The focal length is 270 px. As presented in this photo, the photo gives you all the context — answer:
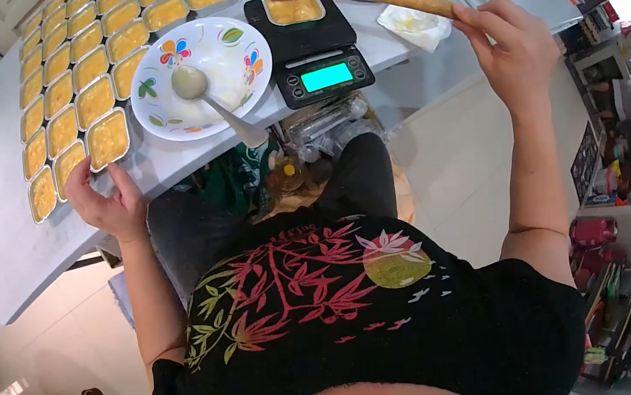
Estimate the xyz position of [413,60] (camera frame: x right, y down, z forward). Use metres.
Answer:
(0.251, -0.348, 0.581)

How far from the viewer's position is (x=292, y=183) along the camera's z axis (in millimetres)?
874

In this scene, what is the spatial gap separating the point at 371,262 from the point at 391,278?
2.4 cm

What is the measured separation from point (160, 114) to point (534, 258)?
0.453m

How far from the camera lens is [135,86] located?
0.248 metres

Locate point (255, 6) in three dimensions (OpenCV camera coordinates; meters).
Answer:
(-0.087, -0.275, 0.303)

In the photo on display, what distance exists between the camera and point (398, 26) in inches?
14.01

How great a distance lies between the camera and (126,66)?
0.273 m

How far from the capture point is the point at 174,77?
29.2 cm

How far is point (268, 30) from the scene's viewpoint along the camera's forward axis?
0.309 metres

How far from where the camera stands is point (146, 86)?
0.260 meters

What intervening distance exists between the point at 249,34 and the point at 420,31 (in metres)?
0.271

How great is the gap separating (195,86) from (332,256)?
27.0 centimetres

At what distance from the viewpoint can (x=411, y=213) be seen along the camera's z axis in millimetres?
1131

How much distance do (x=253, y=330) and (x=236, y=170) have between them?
2.255 ft

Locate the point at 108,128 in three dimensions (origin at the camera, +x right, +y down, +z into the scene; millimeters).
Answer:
(-279, -90, 267)

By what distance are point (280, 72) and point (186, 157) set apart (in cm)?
16.1

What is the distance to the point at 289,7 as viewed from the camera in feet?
0.926
